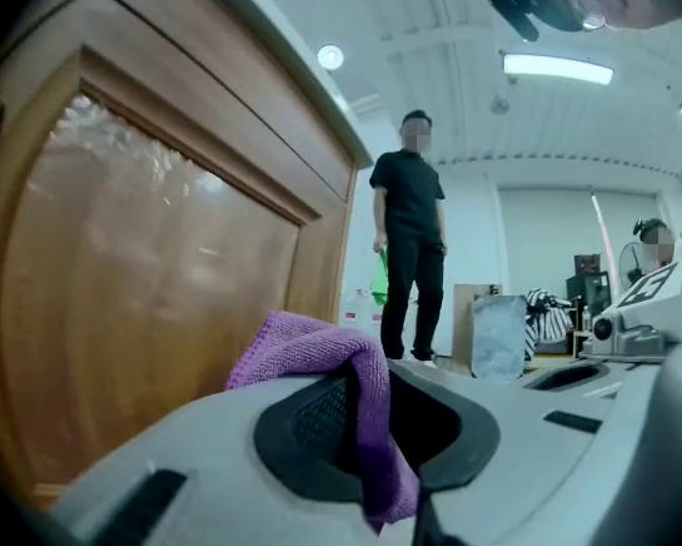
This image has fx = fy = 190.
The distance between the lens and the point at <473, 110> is 4.8 feet.
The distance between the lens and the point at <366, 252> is 9.8 feet.
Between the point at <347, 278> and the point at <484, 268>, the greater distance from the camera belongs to the point at <347, 278>.
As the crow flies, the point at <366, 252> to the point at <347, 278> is 1.7 feet.
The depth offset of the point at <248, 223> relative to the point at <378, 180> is -3.0 feet.
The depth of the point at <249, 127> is 0.3 feet.
